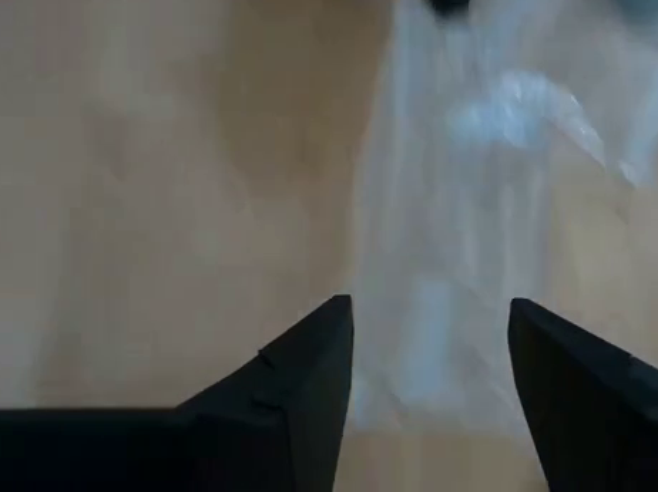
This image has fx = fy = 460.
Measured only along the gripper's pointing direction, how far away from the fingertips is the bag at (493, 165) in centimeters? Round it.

13 cm.

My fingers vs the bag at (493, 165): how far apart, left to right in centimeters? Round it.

Right 5 cm.

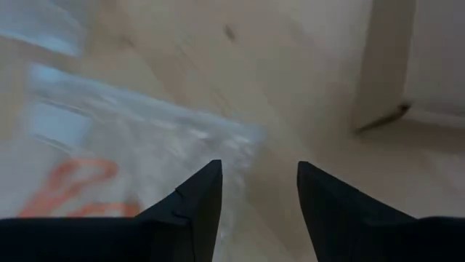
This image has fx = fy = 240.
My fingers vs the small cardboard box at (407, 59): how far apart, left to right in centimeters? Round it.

Right 5 cm.

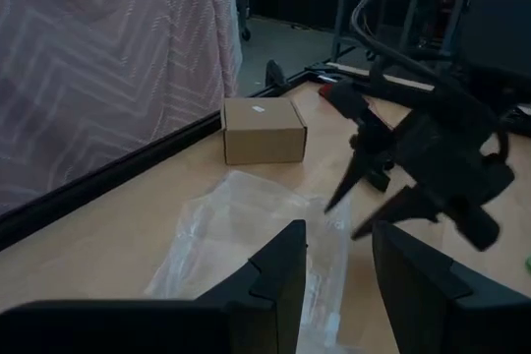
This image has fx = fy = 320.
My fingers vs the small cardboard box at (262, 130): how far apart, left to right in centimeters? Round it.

Left 7 cm.

